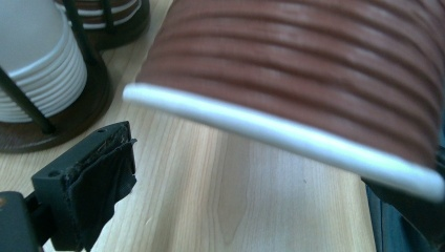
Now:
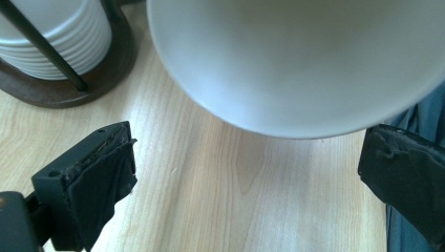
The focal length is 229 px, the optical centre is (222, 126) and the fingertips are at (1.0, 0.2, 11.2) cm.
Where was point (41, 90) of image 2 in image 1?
[0, 134]
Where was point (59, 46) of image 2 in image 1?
[26, 86]
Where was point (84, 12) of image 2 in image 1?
[59, 52]
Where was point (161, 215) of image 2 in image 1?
out of view
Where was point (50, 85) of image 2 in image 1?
[11, 128]
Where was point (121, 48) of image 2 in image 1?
[95, 90]
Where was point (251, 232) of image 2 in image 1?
out of view
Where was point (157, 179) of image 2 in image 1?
[129, 231]
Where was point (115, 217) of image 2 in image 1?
out of view
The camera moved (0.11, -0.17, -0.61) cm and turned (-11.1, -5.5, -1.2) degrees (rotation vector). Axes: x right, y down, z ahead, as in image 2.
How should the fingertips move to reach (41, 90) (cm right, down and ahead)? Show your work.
Same point in image 1: (0, 134)
Lens distortion: small
With the camera's turn undone = (0, 134) rotated by (11.1, 5.5, 1.2) degrees = (37, 86)
Shift in x = 37 - 41 = -4 px, too small to triangulate
Depth by eye ≈ 16.5 cm
Right of the camera ≈ -13.2 cm
Down from the camera ≈ -2.6 cm
From the fingertips = (right, down, depth) - fingertips = (-13.2, -2.6, 16.5) - (1.0, 0.2, 11.2) = (-14.2, -2.8, 5.3) cm
Between the fingers? no
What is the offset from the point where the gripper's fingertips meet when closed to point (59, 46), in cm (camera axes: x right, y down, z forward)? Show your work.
Same point in image 1: (26, 86)
Lens distortion: small
With the camera's turn undone = (26, 86) rotated by (11.1, 5.5, 1.2) degrees = (54, 39)
Shift in y = 39 - 46 = -7 px, too small to triangulate
Depth by eye ≈ 13.7 cm
Right of the camera = (x - centre x) · depth / focal length = (59 - 222) · 13.7 / 229 = -9.8 cm
Down from the camera = (y - centre y) · depth / focal length = (46 - 126) · 13.7 / 229 = -4.8 cm
From the fingertips = (right, down, depth) - fingertips = (-9.8, -4.8, 13.7) - (1.0, 0.2, 11.2) = (-10.8, -5.0, 2.5) cm
Between the fingers? no
